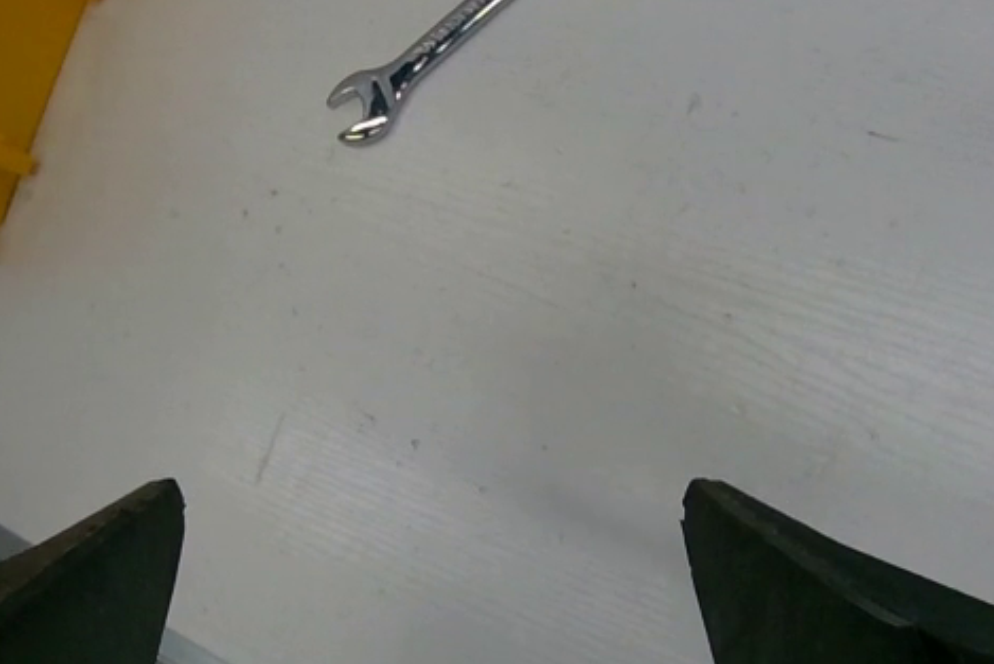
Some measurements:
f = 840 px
* **claw tip to the wrench near <384, 85> distance:** 229 millimeters.
